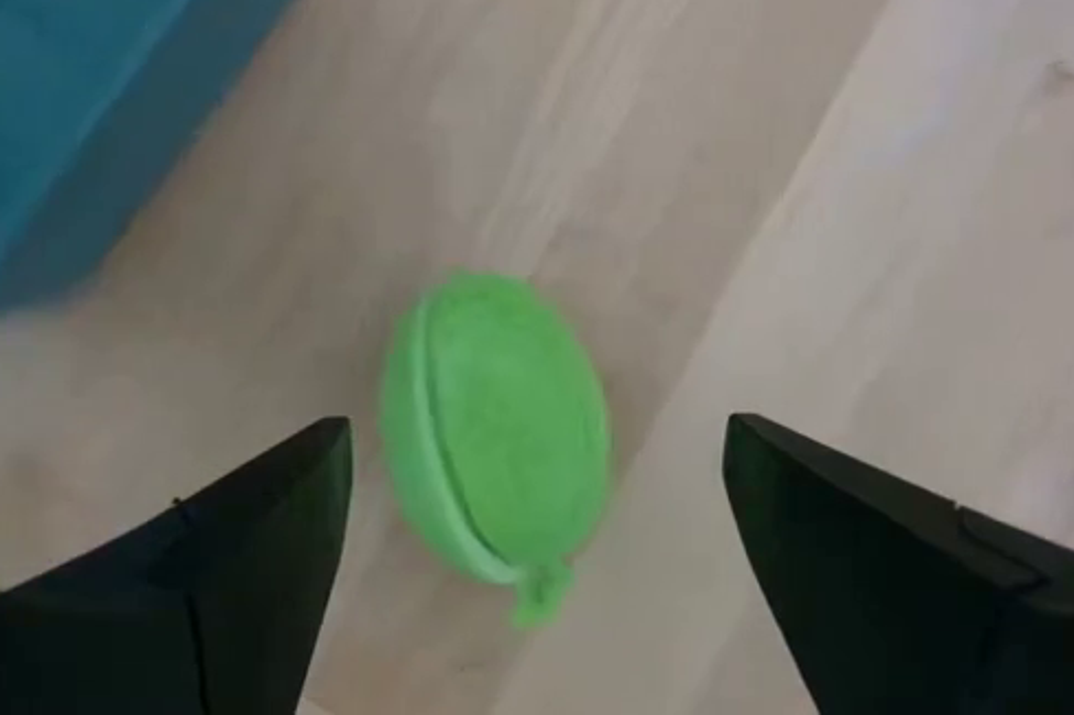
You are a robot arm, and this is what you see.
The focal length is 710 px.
The green ball seen at (496, 430) is roughly 58 mm across.
Given the green ball seen at (496, 430) and the shallow teal plastic tupperware, the farther one from the lens is the shallow teal plastic tupperware.
